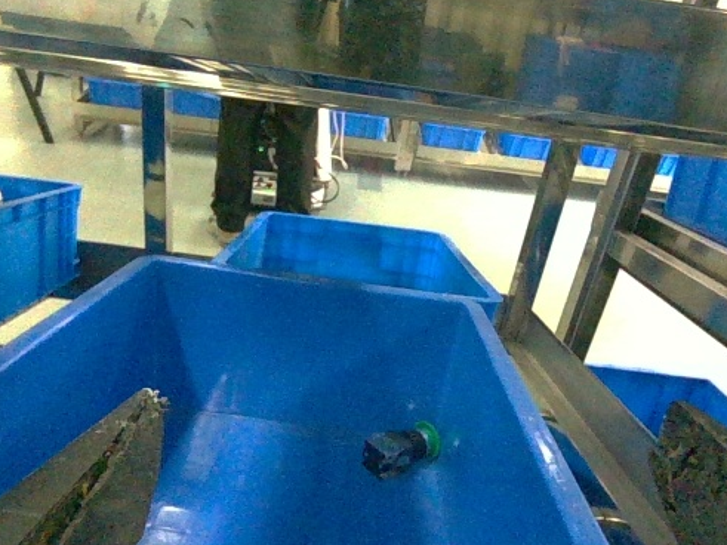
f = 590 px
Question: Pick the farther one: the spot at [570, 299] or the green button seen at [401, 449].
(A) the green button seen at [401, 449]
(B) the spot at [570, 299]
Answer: (B) the spot at [570, 299]

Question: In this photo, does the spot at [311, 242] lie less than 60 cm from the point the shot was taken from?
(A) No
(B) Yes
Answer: (A) No

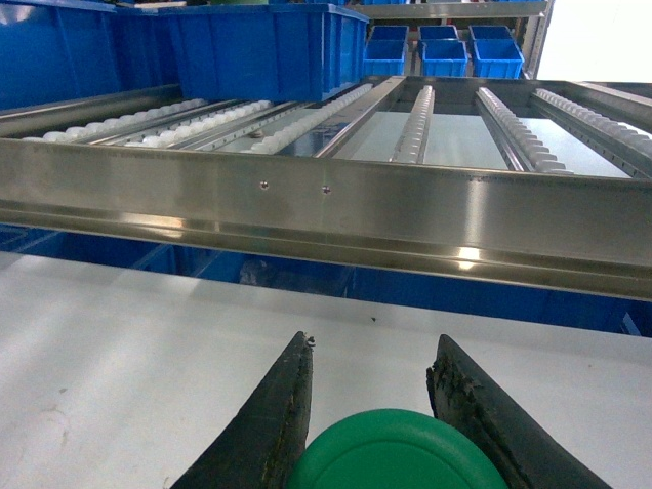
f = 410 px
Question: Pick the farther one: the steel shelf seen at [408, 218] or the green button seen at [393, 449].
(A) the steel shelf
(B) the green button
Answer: (A) the steel shelf

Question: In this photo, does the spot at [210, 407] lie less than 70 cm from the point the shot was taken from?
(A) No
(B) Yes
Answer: (B) Yes

